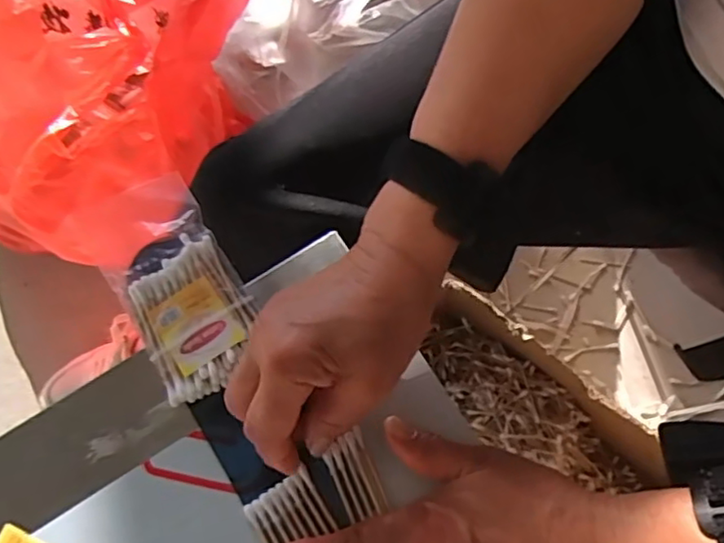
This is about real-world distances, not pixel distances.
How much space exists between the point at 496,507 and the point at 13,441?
0.264 metres

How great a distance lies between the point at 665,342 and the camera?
801mm

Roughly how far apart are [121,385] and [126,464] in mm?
44

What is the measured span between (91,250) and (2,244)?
188mm

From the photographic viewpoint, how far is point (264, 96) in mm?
851

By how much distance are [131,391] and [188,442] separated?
44 millimetres

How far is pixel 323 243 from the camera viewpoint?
37.1 centimetres

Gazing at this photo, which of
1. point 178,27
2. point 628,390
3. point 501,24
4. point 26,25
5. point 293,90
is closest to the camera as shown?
point 501,24

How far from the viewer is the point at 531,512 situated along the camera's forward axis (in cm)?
28.8

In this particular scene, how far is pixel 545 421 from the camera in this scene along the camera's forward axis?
2.248 feet

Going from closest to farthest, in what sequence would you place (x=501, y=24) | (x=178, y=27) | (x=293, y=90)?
(x=501, y=24) < (x=178, y=27) < (x=293, y=90)

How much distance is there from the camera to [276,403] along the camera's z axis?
0.280m

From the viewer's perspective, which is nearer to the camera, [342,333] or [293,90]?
[342,333]

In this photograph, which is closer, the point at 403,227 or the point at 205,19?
the point at 403,227

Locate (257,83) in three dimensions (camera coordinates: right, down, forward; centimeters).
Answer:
(-14.3, -25.7, 84.1)

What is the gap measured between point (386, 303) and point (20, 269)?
0.764 metres

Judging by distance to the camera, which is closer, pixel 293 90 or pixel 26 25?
pixel 26 25

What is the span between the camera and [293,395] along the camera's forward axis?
27.8 centimetres

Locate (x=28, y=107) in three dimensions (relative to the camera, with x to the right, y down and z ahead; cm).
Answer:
(-36.7, -18.0, 67.5)

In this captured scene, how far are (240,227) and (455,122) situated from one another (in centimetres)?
17.5

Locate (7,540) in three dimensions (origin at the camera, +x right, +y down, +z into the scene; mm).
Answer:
(-188, 142, 326)

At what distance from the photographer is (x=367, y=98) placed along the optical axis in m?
0.375

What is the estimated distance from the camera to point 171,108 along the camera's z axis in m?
0.654
